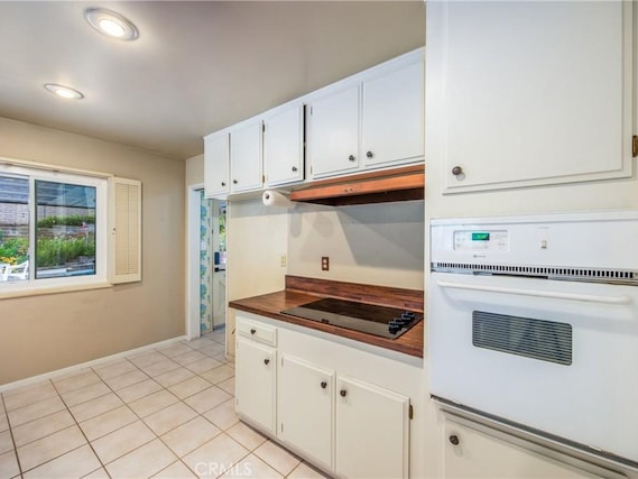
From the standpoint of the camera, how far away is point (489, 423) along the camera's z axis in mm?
998

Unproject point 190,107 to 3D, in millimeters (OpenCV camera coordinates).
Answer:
(-1033, -1059, 2227)

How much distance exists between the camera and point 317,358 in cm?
156

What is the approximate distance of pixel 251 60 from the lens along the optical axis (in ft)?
5.39

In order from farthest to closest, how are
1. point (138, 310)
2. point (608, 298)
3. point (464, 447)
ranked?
point (138, 310) → point (464, 447) → point (608, 298)

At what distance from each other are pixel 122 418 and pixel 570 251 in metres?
2.94

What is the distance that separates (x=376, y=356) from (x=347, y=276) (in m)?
0.87

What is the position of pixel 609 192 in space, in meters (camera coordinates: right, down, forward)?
(0.88, -0.14, 0.84)

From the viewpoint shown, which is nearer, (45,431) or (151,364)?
(45,431)

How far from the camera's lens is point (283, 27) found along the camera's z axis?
138 cm

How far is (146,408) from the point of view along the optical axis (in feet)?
7.45

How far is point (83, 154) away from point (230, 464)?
3.22 meters

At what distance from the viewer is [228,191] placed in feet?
8.46

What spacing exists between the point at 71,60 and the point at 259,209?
167cm

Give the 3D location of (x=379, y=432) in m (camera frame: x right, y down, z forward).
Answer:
(0.29, 0.93, 1.33)

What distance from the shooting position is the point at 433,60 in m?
1.14

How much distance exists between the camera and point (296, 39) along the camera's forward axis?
4.82ft

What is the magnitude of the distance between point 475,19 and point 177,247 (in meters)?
3.75

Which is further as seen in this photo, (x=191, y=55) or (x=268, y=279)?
(x=268, y=279)

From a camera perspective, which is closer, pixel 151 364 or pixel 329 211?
pixel 329 211

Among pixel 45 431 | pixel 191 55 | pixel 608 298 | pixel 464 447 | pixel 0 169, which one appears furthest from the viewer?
pixel 0 169

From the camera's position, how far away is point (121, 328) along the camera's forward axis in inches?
126

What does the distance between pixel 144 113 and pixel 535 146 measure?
273 cm
